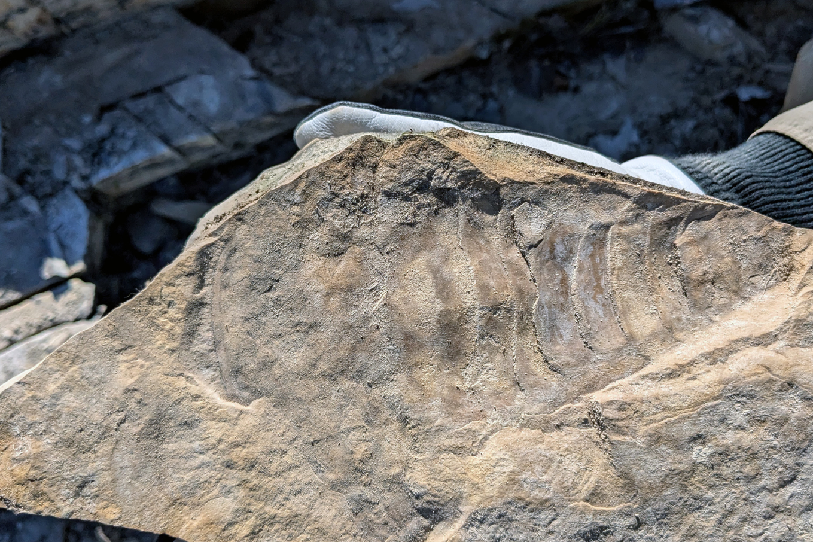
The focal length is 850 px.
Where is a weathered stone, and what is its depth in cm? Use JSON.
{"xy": [711, 35], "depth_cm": 54.0}
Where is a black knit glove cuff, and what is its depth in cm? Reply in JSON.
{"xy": [775, 180], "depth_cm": 40.2}
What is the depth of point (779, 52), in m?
0.55
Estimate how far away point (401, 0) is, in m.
0.54
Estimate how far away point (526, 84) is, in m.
0.56
